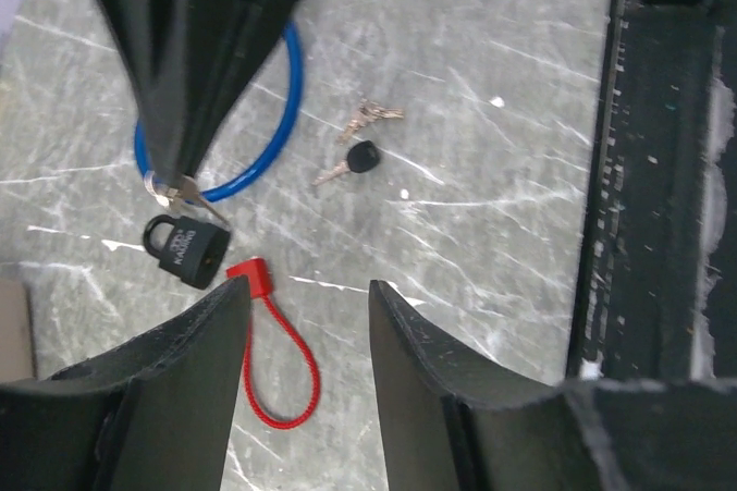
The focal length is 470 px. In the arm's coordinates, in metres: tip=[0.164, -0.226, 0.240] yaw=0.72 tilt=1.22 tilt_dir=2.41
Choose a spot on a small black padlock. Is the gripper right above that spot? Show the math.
Small black padlock: pixel (186, 252)
Where the gripper would land: (415, 345)
Gap right in the picture ≈ -0.191 m
Gap up in the picture ≈ 0.080 m
Picture right, in the arm's axes = (cos(yaw), sin(yaw)) = (cos(0.72), sin(0.72)) = (0.752, 0.659)
Picture up, in the arm's axes = (-sin(yaw), cos(yaw)) = (-0.659, 0.752)
Move = gap right * picture right + gap up * picture up = -0.191 * (0.752, 0.659) + 0.080 * (-0.659, 0.752) = (-0.196, -0.066) m
Goal = tip + move = (0.164, -0.226) + (-0.196, -0.066) = (-0.032, -0.292) m
Length of the move = sqrt((-0.196)^2 + (-0.066)^2) = 0.207 m
Lined up (within 0.02 m)? 0.207 >= 0.02, so no
